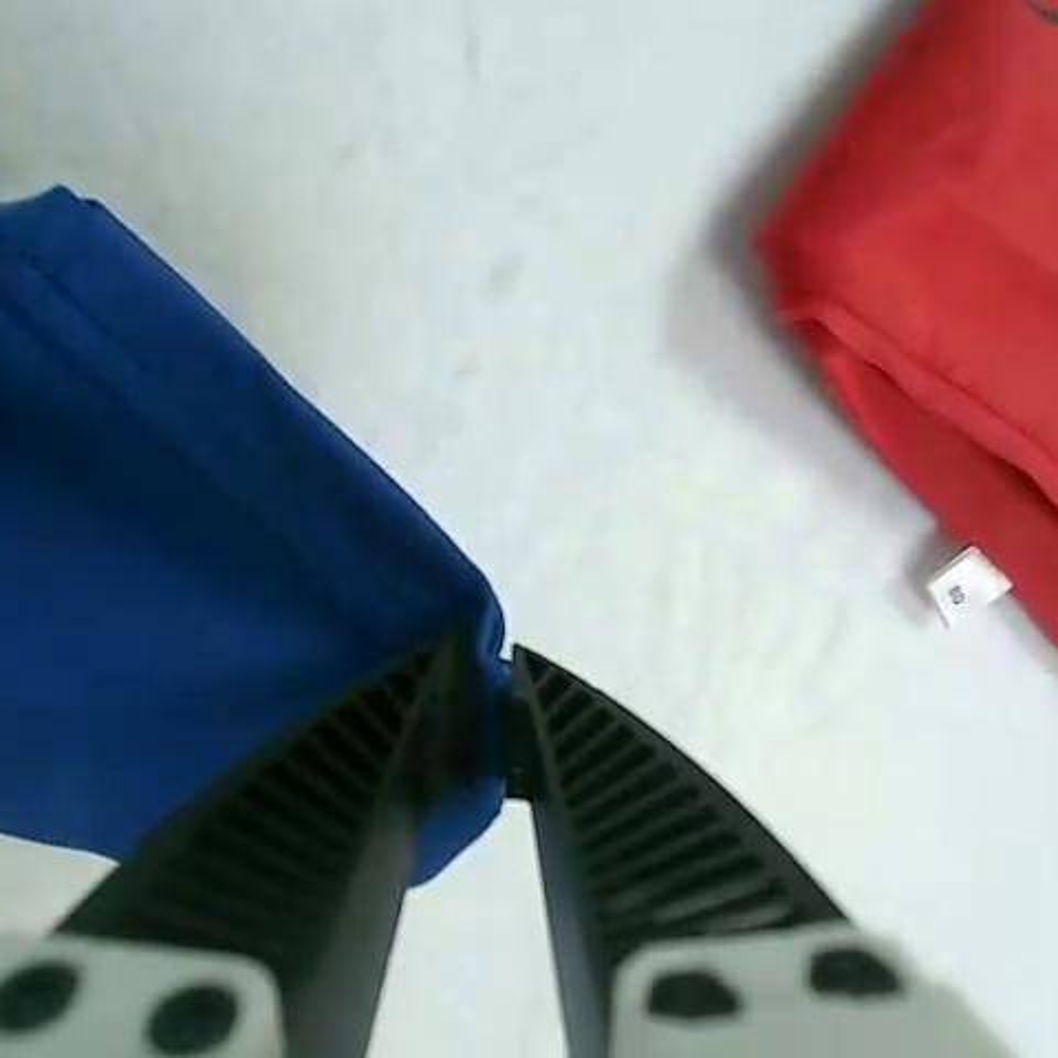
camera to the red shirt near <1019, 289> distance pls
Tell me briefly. Maybe 19.9 cm.
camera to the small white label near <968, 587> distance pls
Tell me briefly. Maybe 22.4 cm.
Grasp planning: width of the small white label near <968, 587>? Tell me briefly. 1.5 cm wide.
